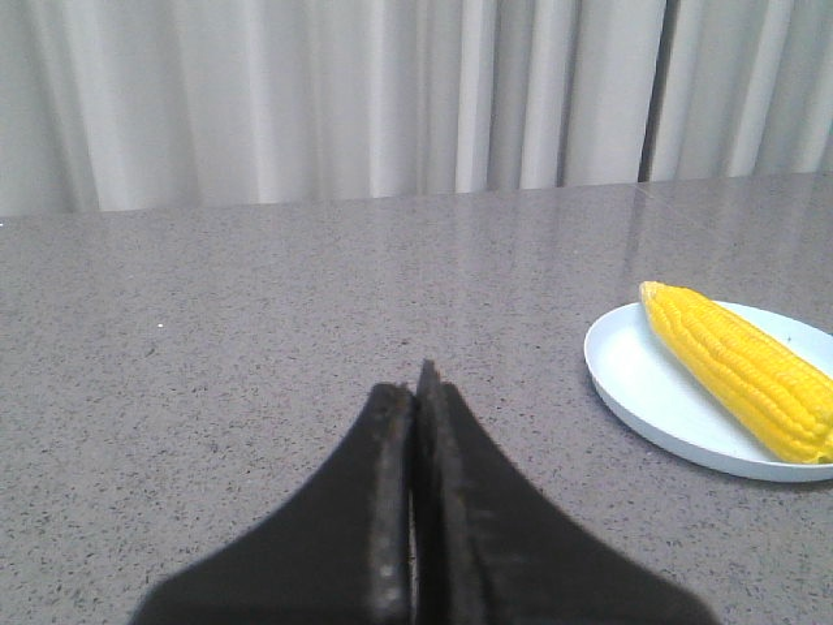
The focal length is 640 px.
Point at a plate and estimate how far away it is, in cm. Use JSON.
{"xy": [641, 380], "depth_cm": 42.1}
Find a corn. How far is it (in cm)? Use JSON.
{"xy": [773, 391], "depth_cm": 35.2}
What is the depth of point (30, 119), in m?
0.683
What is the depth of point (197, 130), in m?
0.726
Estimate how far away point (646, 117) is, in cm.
80.1
